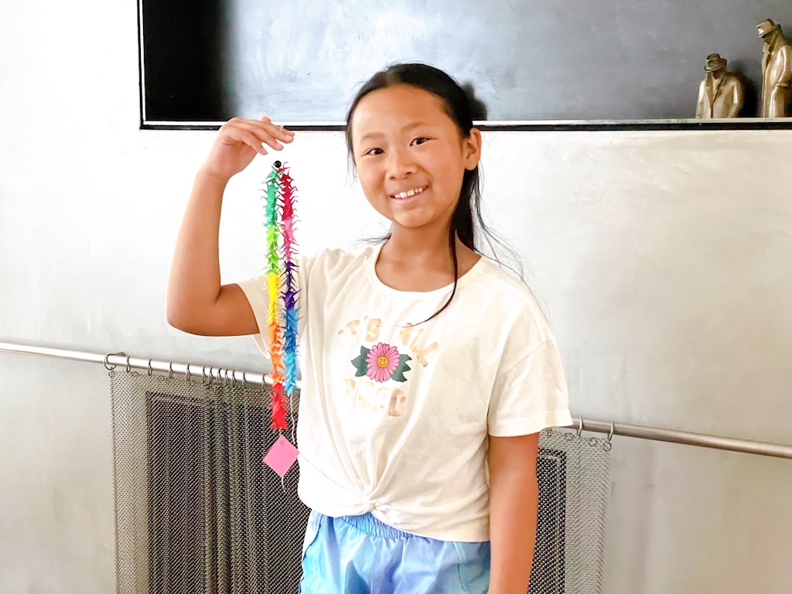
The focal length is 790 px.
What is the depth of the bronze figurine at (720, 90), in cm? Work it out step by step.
Edges: (717, 53), (717, 118)
True size ≈ 10.0 cm
Apparent size = 118 - 53 = 65 px
Distance = focal length × true size / apparent size = 790 × 10.0 / 65 = 121.5 cm
